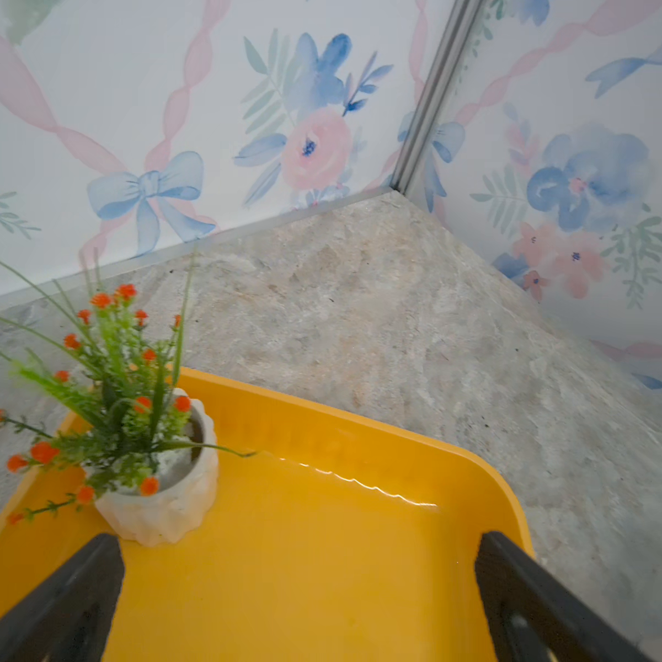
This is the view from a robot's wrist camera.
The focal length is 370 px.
> How far off is the storage box located at 295,602 from the hand's fingertips?
~0.228 m
